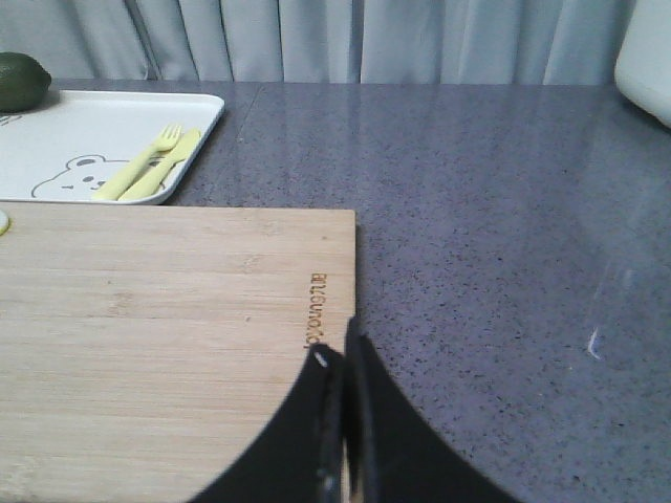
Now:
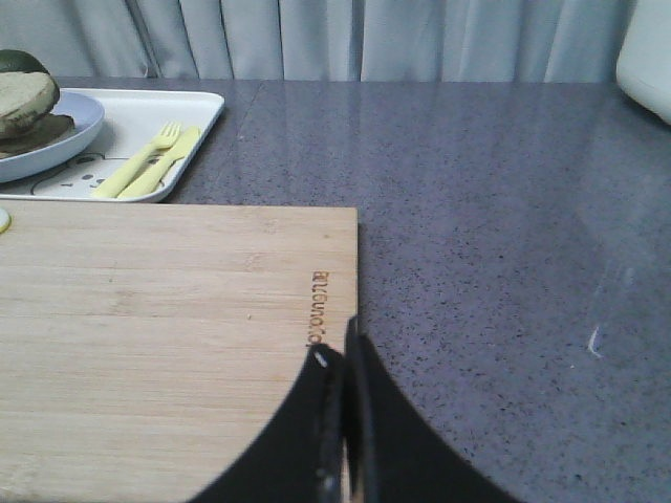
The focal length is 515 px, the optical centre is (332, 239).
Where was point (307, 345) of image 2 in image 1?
[305, 346]
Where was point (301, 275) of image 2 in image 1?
[299, 276]
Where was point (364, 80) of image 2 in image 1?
[363, 82]
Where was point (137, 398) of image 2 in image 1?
[136, 400]
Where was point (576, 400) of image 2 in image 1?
[574, 402]
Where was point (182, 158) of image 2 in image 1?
[183, 161]
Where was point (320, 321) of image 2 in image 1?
[318, 322]
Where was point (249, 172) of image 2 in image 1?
[248, 174]
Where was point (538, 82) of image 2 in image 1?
[537, 84]
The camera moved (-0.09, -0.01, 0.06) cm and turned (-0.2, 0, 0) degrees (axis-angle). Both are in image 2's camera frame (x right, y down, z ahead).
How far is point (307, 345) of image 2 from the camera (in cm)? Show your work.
Same point in image 1: (305, 346)
Lens distortion: small
Corrected for the turn = (305, 346) rotated by (0.2, 0, 0) degrees = (305, 344)
Parallax in x = 305 - 307 = -2 px, too small to triangulate
Estimated depth ~ 28.9 cm
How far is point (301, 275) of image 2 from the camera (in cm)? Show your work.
Same point in image 1: (299, 276)
Lens distortion: small
Corrected for the turn = (299, 276) rotated by (0.2, 0, 0) degrees = (299, 274)
Parallax in x = 299 - 301 = -2 px, too small to triangulate
Estimated depth ~ 34.0 cm
